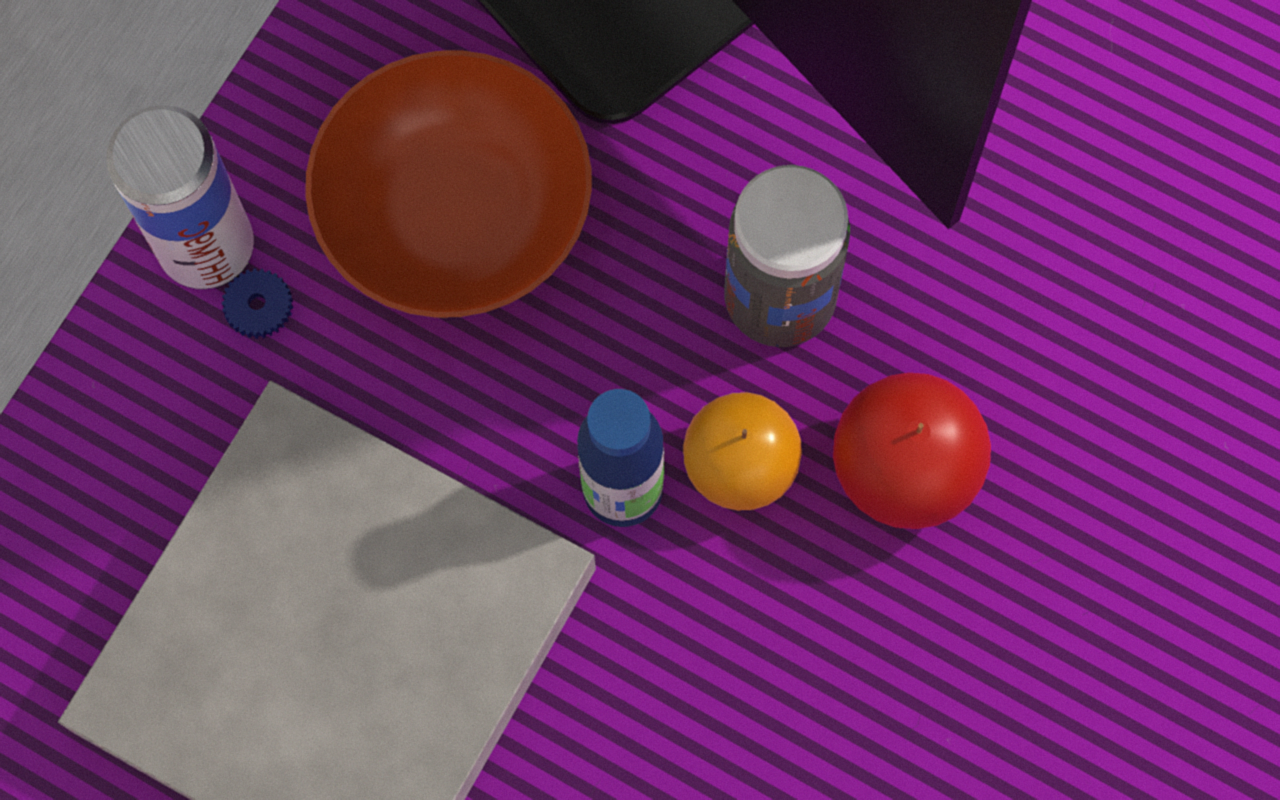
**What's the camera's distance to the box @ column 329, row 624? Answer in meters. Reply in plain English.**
Close to 1.25 meters.

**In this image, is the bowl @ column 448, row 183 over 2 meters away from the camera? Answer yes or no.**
No

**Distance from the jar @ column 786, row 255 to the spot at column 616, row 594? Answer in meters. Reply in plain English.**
Estimated: 0.21 meters.

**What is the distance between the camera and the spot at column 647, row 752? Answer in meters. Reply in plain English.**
Depth: 1.26 meters.

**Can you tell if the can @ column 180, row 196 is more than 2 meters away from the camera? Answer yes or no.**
No

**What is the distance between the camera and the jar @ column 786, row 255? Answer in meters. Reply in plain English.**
1.21 meters or so.

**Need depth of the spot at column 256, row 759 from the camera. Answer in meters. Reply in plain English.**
The spot at column 256, row 759 sits about 1.23 meters away.

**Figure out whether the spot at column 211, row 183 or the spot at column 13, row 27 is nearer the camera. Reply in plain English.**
The spot at column 211, row 183 is the nearer one.

